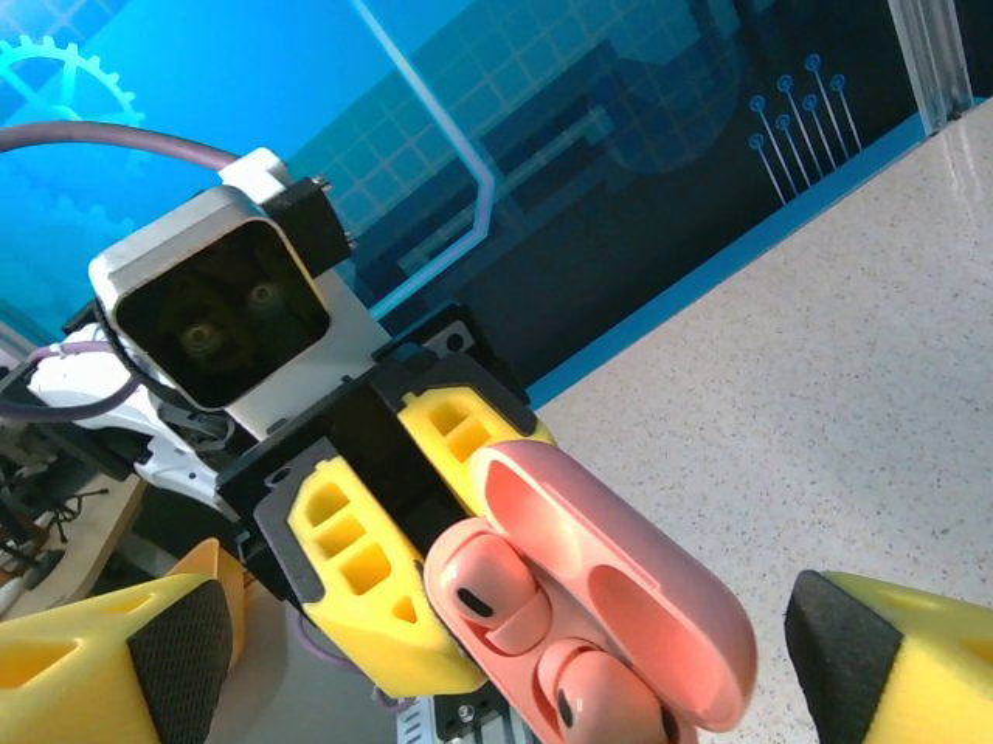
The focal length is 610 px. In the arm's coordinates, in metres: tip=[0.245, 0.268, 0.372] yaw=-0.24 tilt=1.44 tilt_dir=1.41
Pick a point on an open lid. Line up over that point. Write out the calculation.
Open lid: at (621, 566)
Spot straight below the gripper: (566, 655)
Error right in the image ~ 0.017 m
Error up in the image ~ 0.002 m
Image right, in the arm's axes = (cos(yaw), sin(yaw)) = (cos(-0.24), sin(-0.24)) = (0.971, -0.238)
Image up, in the arm's axes = (-sin(yaw), cos(yaw)) = (0.238, 0.971)
Move = error right * image right + error up * image up = 0.017 * (0.971, -0.238) + 0.002 * (0.238, 0.971) = (0.017, -0.002) m
Target = tip + move = (0.245, 0.268) + (0.017, -0.002) = (0.262, 0.266) m
Length of the move = sqrt(0.017**2 + (-0.002)**2) = 0.017 m
Lined up before the move (within 0.02 m)? 0.017 < 0.02, so yes
